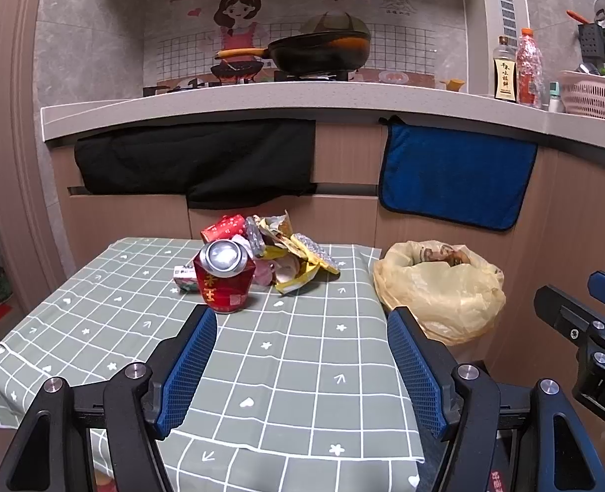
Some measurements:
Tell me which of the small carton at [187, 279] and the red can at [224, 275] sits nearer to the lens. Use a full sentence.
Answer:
Out of the small carton at [187, 279] and the red can at [224, 275], closest to the camera is the red can.
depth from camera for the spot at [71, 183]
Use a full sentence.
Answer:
The camera sees the spot at [71, 183] at a depth of 27.6 inches.
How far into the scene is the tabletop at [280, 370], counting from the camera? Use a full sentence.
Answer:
Along the camera's viewing axis, the tabletop at [280, 370] is 13.6 inches out.
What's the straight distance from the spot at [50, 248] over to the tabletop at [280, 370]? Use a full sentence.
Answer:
A straight line from the spot at [50, 248] to the tabletop at [280, 370] would be 33.4 inches long.
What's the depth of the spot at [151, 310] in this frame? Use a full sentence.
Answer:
The camera is separated from the spot at [151, 310] by 17.3 inches.
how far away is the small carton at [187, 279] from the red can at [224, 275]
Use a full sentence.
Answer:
The Euclidean distance from the red can at [224, 275] to the small carton at [187, 279] measures 4.0 inches.
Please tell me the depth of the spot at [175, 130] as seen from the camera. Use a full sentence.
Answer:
The camera is separated from the spot at [175, 130] by 23.9 inches.
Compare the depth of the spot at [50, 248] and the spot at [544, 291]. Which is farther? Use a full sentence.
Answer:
Of the pair the spot at [50, 248] and the spot at [544, 291], the one farther out is the spot at [50, 248].
